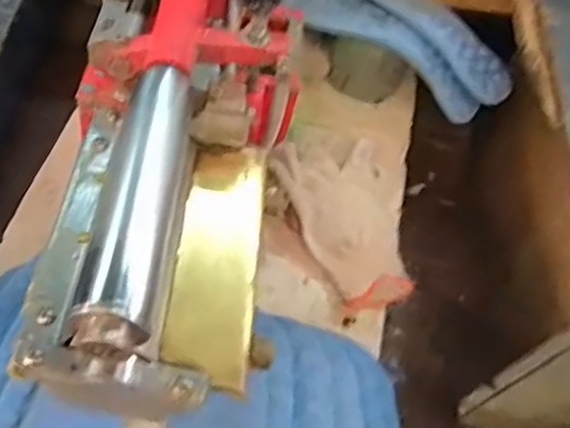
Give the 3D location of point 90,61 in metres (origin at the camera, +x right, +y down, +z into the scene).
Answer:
(-0.136, -0.105, 0.412)

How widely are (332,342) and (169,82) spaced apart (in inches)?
10.64

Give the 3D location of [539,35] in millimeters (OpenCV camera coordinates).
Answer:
(214, -157, 572)

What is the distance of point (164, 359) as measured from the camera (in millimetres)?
328

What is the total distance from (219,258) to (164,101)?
9.6 centimetres

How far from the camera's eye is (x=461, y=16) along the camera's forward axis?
660 millimetres

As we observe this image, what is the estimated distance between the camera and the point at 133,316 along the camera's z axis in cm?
28.9

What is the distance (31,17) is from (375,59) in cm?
36.0

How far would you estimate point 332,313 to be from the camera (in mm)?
584

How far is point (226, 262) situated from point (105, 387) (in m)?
0.094

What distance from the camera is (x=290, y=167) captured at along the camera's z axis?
1.977 feet

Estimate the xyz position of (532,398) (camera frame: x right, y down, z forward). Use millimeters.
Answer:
(270, 202, 806)

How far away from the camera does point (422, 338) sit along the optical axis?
2.035ft

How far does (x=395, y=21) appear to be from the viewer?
2.116 ft

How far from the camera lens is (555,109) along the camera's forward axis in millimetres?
528

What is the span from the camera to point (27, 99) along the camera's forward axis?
0.595 metres
